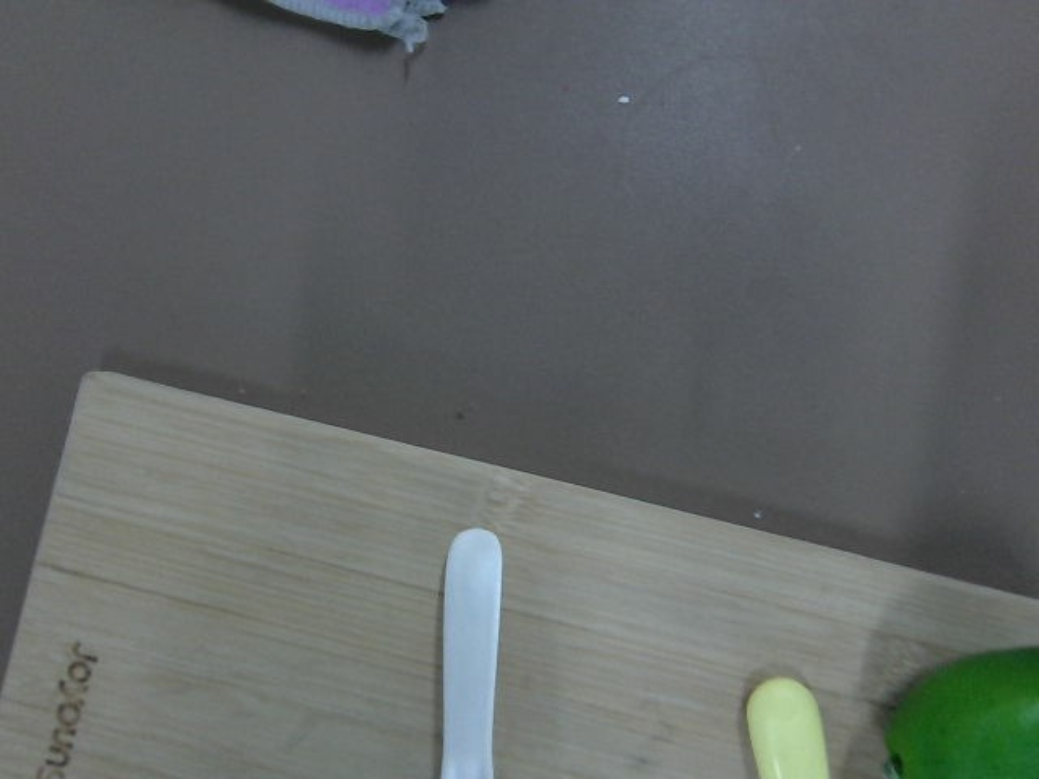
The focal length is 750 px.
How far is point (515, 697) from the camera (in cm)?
23.7
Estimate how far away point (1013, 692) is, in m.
0.196
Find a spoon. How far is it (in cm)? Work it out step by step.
Position in the image: (474, 555)
Opposite edges: (443, 653), (495, 655)
Span in the image = √((495 − 443)² + (655 − 653)²) = 52 px
Actual span ≈ 1.6 cm
Distance from the camera = focal length × actual span / span in the image = 750 × 1.6 / 52 = 23.1 cm
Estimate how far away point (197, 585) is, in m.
0.240
